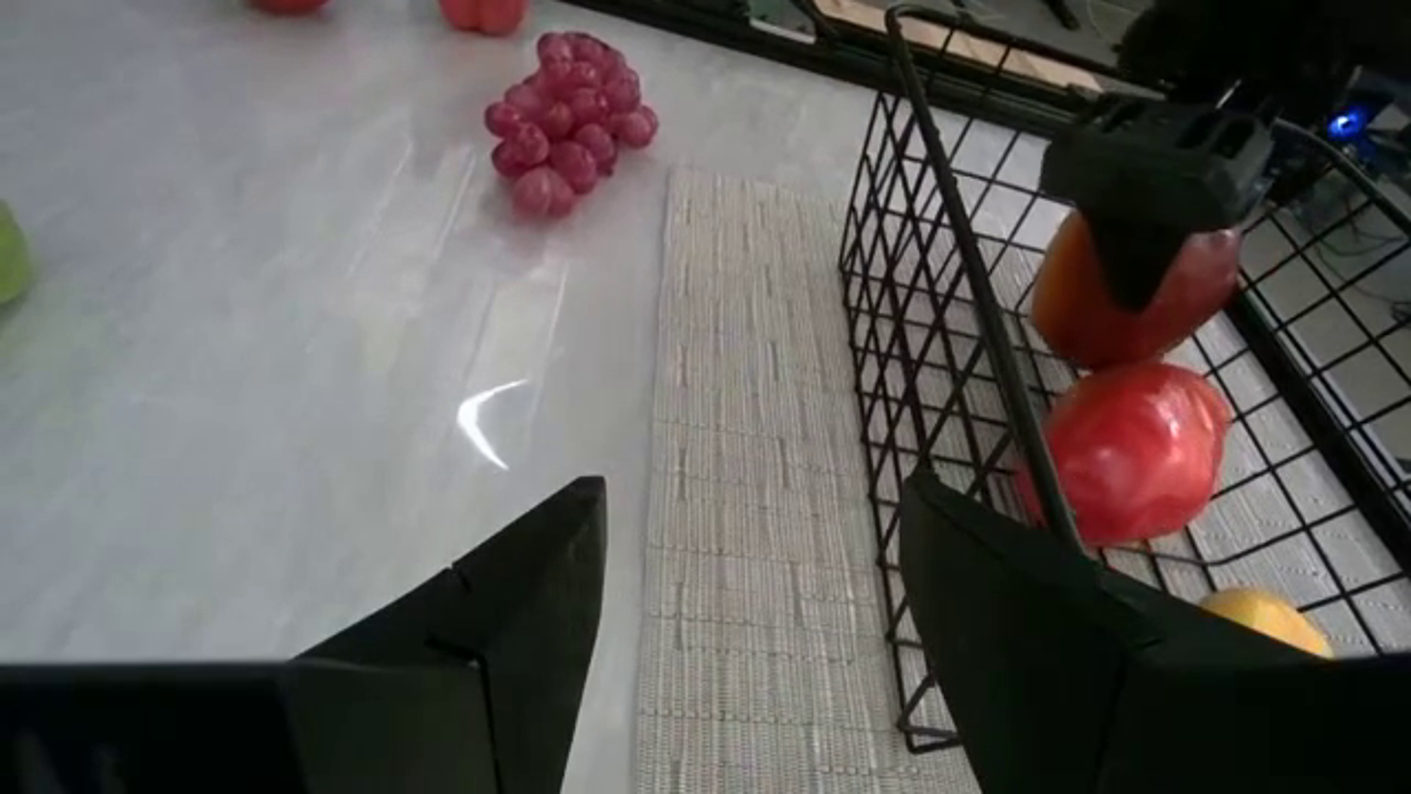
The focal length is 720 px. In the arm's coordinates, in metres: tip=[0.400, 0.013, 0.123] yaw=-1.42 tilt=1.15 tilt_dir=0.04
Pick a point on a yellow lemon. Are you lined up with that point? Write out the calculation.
Yellow lemon: at (1275, 614)
Where the gripper would land if lowered vertically: (629, 775)
Offset right in the picture ≈ 0.201 m
Offset up in the picture ≈ 0.049 m
Picture right, in the arm's axes = (cos(yaw), sin(yaw)) = (cos(-1.42), sin(-1.42)) = (0.150, -0.989)
Picture up, in the arm's axes = (-sin(yaw), cos(yaw)) = (0.989, 0.150)
Move = offset right × picture right + offset up × picture up = 0.201 × (0.150, -0.989) + 0.049 × (0.989, 0.150) = (0.079, -0.191) m
Goal = tip + move = (0.400, 0.013) + (0.079, -0.191) = (0.479, -0.178) m
Distance to move = √(0.079² + (-0.191)²) = 0.207 m
Lined up (within 0.02 m)? 0.207 ≥ 0.02, so no
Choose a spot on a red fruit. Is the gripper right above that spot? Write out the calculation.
Red fruit: at (1134, 428)
Where the gripper would land if lowered vertically: (629, 775)
Offset right in the picture ≈ 0.169 m
Offset up in the picture ≈ 0.113 m
Picture right, in the arm's axes = (cos(yaw), sin(yaw)) = (cos(-1.42), sin(-1.42)) = (0.150, -0.989)
Picture up, in the arm's axes = (-sin(yaw), cos(yaw)) = (0.989, 0.150)
Move = offset right × picture right + offset up × picture up = 0.169 × (0.150, -0.989) + 0.113 × (0.989, 0.150) = (0.137, -0.150) m
Goal = tip + move = (0.400, 0.013) + (0.137, -0.150) = (0.537, -0.137) m
Distance to move = √(0.137² + (-0.150)²) = 0.203 m
Lined up (within 0.02 m)? 0.203 ≥ 0.02, so no
